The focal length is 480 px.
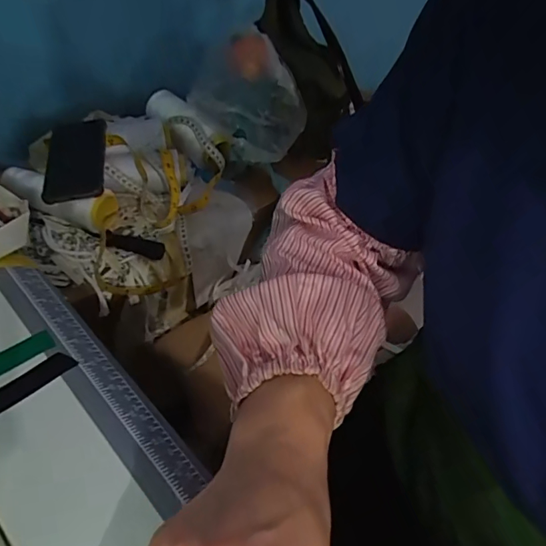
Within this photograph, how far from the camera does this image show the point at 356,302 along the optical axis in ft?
1.038

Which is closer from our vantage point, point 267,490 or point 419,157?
point 267,490

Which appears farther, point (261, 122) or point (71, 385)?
point (261, 122)

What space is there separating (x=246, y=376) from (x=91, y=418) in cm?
10.1

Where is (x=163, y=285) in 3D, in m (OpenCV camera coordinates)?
(-0.146, 0.016, 0.643)

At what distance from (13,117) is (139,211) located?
302mm

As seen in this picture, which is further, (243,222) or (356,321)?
(243,222)

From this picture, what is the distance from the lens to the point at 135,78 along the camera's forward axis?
0.739 m

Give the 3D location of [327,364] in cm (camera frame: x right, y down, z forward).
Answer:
(3.2, 5.4, 28.5)

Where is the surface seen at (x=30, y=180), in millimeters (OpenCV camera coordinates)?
(-340, -130, 680)

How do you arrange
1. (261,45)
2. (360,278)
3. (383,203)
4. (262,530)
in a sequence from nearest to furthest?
1. (262,530)
2. (383,203)
3. (360,278)
4. (261,45)

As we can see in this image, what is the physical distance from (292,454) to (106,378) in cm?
15.2

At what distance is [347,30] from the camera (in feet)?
3.047

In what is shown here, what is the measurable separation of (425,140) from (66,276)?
49.2cm

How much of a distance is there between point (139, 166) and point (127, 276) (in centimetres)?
17.0

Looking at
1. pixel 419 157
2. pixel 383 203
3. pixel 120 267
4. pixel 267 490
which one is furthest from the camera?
pixel 120 267

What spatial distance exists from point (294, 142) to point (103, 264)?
351 mm

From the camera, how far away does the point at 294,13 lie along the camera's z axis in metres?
0.875

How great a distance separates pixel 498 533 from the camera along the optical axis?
0.332 metres

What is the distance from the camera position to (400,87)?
0.964 ft

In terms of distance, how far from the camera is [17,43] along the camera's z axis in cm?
52.4

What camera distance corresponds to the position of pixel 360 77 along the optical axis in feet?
3.322

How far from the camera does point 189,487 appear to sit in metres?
0.285
